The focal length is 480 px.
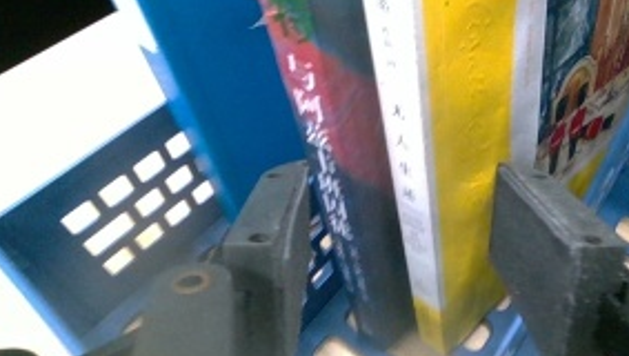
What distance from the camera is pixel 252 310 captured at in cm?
7.7

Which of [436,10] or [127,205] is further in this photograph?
[127,205]

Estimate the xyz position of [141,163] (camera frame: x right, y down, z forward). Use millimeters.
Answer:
(-76, -7, 222)

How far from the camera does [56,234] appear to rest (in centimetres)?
20.7

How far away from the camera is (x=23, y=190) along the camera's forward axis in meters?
0.32

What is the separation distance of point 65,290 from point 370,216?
0.487 ft

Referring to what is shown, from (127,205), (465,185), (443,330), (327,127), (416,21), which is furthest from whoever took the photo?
(127,205)

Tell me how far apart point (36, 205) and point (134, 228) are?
48 millimetres

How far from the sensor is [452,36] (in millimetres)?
111

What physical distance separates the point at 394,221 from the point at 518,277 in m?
0.07

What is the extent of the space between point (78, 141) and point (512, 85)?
30.2 centimetres

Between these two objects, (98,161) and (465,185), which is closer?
(465,185)

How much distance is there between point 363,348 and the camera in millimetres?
218

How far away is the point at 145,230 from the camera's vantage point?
25.8 centimetres

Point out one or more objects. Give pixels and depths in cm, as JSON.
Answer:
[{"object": "dark-spined book", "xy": [327, 114], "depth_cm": 12.2}, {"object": "yellow-spined book", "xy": [461, 94], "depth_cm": 12.4}]

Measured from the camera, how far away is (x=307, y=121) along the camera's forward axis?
0.13 metres

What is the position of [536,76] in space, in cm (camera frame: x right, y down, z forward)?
(6.9, -3.1, 14.4)

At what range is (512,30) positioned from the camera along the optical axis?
0.406 ft
